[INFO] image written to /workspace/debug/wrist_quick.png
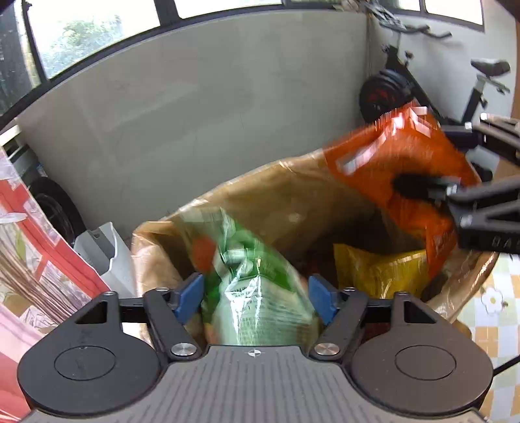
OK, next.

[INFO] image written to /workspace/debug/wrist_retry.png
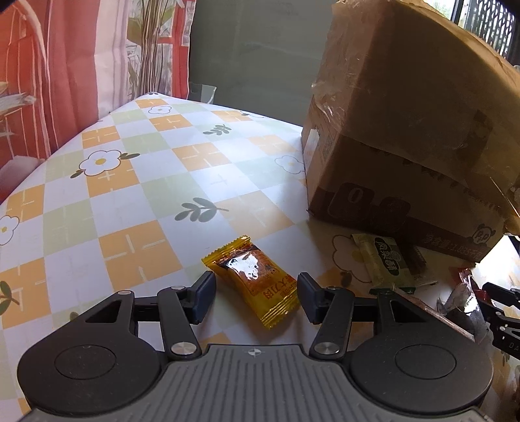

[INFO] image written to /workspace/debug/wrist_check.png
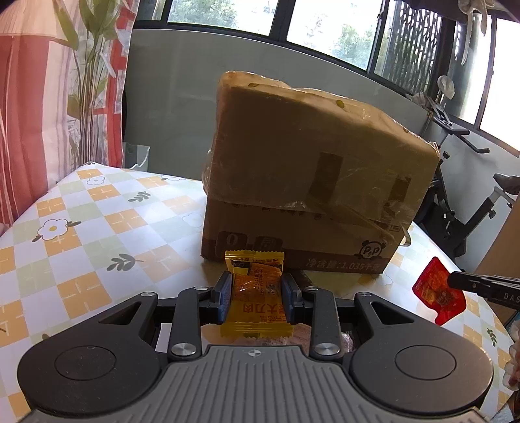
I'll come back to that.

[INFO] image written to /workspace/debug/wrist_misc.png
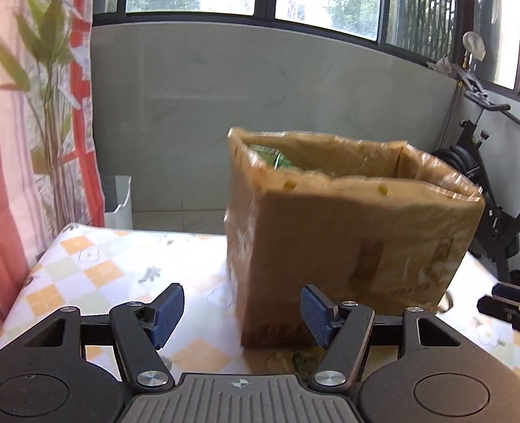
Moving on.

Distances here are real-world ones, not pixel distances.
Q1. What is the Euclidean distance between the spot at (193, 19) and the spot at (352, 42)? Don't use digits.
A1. Eighty-eight centimetres.

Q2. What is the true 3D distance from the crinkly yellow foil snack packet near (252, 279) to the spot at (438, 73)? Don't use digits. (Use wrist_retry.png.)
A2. Twenty centimetres.

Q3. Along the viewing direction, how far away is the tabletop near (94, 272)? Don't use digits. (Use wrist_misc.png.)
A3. Forty-two centimetres.

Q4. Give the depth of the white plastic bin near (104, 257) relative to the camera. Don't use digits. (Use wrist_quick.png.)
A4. Ninety-three centimetres.

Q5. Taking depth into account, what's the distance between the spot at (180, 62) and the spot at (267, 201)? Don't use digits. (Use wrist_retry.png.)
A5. Fifty-eight centimetres.

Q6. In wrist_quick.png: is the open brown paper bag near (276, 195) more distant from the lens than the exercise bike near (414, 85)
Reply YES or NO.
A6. NO.

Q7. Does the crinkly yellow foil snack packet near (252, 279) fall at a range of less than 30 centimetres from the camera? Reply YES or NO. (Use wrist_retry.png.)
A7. YES.

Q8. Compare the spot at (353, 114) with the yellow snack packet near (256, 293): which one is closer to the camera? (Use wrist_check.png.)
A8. The yellow snack packet near (256, 293).

